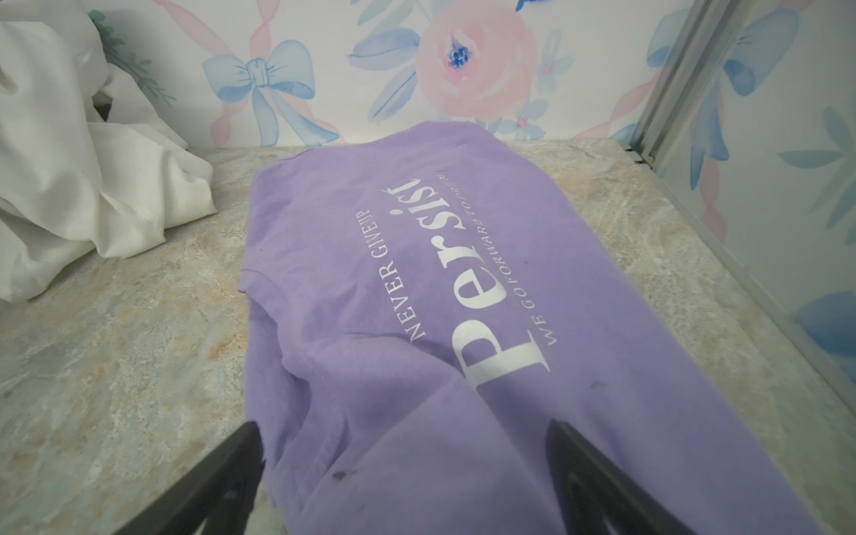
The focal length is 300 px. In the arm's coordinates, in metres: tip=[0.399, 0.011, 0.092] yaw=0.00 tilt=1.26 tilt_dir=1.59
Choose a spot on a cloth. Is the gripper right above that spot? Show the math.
Cloth: at (450, 318)
Where the gripper would land: (409, 494)
Error right in the image ≈ 0.025 m
Error up in the image ≈ 0.074 m
Image right, in the arm's axes = (cos(yaw), sin(yaw)) = (cos(0.00), sin(0.00)) = (1.000, 0.000)
Image up, in the arm's axes = (-sin(yaw), cos(yaw)) = (0.000, 1.000)
Move = error right * image right + error up * image up = 0.025 * (1.000, 0.000) + 0.074 * (0.000, 1.000) = (0.025, 0.074) m
Goal = tip + move = (0.399, 0.011) + (0.025, 0.074) = (0.424, 0.085) m
Length of the move = sqrt(0.025^2 + 0.074^2) = 0.078 m
Lined up (within 0.02 m)? 0.078 >= 0.02, so no
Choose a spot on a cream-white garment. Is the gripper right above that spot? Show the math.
Cream-white garment: at (99, 183)
Where the gripper would land: (409, 494)
Error right in the image ≈ -0.251 m
Error up in the image ≈ 0.192 m
Image right, in the arm's axes = (cos(yaw), sin(yaw)) = (cos(0.00), sin(0.00)) = (1.000, 0.000)
Image up, in the arm's axes = (-sin(yaw), cos(yaw)) = (0.000, 1.000)
Move = error right * image right + error up * image up = -0.251 * (1.000, 0.000) + 0.192 * (0.000, 1.000) = (-0.251, 0.192) m
Goal = tip + move = (0.399, 0.011) + (-0.251, 0.192) = (0.148, 0.203) m
Length of the move = sqrt((-0.251)^2 + 0.192^2) = 0.316 m
Lined up (within 0.02 m)? 0.316 >= 0.02, so no
